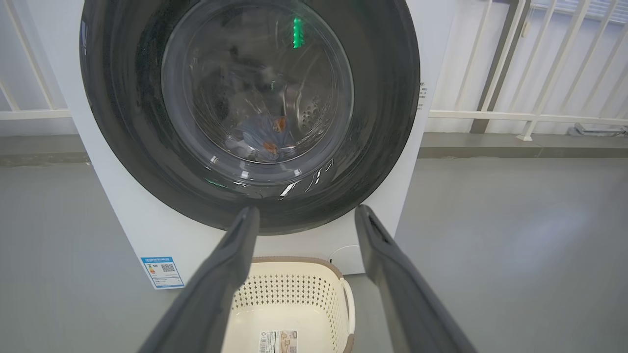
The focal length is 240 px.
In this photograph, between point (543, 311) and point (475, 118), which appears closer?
point (543, 311)

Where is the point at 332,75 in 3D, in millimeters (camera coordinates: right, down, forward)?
(30, -148, 364)

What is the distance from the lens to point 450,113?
1259 mm

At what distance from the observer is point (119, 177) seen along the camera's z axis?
0.386 meters

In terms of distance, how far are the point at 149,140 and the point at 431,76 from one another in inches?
17.39

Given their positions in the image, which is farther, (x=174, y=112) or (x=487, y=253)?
(x=487, y=253)

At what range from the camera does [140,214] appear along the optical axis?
1.399 ft

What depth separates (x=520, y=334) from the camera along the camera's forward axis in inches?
18.45

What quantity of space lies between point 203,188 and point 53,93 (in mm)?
1075

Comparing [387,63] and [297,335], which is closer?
[387,63]

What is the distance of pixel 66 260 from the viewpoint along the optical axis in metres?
0.594

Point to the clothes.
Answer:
[267, 135]

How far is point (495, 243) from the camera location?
70.0 centimetres

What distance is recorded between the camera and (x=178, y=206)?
395 millimetres

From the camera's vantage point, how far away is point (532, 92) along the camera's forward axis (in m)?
1.226

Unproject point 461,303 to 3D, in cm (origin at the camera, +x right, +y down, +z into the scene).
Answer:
(34.0, 30.3, 53.2)

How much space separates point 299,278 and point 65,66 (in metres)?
0.524

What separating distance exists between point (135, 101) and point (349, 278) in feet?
1.859
